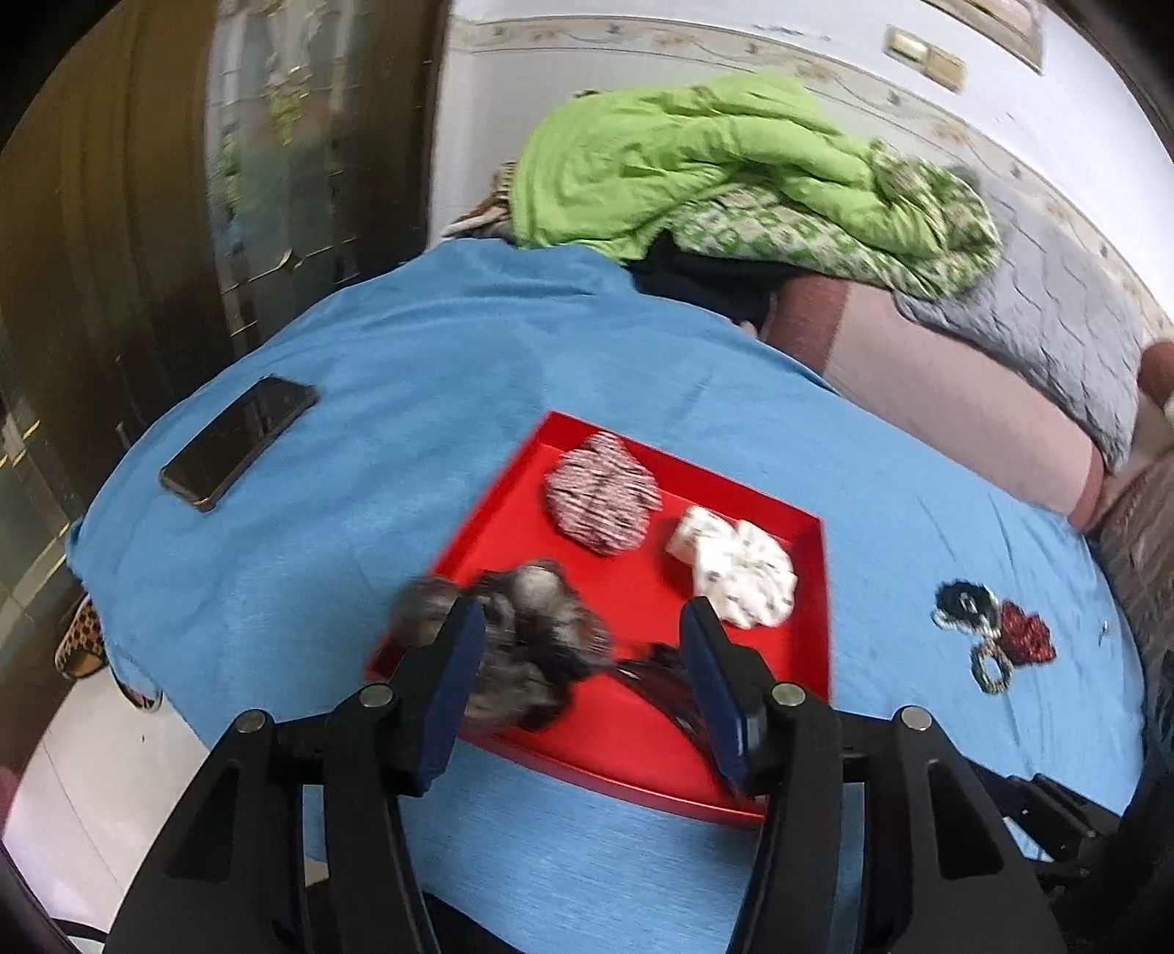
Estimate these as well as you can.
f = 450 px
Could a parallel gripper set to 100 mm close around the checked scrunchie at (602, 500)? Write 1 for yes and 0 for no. 1
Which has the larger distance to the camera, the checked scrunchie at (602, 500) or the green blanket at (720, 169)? green blanket
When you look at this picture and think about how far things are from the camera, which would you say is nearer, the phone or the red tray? red tray
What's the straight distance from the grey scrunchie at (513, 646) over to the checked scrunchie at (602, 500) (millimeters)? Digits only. 125
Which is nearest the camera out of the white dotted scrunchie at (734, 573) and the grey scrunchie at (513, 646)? grey scrunchie
